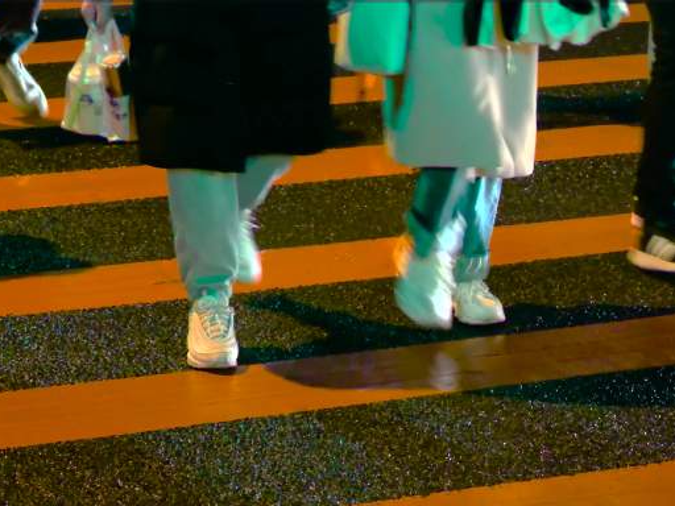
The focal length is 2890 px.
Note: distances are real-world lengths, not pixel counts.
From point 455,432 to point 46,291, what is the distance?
2030 mm

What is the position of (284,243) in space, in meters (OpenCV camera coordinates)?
(-0.17, -0.03, 9.12)

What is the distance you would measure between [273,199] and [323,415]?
9.80 feet

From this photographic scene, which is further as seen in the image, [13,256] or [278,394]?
[13,256]

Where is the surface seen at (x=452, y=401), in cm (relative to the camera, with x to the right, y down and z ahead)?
(28, 36, 699)

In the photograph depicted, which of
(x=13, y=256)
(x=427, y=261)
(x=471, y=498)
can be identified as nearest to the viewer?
(x=471, y=498)

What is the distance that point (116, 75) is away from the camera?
283 inches

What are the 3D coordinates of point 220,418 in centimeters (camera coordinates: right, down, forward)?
(-28, 39, 688)

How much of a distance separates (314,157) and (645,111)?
8.01ft

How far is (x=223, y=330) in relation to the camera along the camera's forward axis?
7.37 metres

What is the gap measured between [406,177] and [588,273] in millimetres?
1771

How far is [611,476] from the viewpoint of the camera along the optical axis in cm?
629

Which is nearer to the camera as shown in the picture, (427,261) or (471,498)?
(471,498)

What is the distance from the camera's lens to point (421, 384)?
23.6 feet

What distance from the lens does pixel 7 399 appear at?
23.4ft

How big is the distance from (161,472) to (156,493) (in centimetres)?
21

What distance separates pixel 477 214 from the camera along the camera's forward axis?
7.52 metres

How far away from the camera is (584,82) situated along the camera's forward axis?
40.3 ft

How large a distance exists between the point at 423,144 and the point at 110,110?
0.86m

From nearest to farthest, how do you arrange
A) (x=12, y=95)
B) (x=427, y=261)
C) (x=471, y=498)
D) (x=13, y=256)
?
1. (x=471, y=498)
2. (x=427, y=261)
3. (x=13, y=256)
4. (x=12, y=95)

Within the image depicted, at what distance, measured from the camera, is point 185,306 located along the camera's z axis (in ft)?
26.6

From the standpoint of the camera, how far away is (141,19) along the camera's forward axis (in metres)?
6.69

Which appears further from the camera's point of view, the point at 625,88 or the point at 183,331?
the point at 625,88
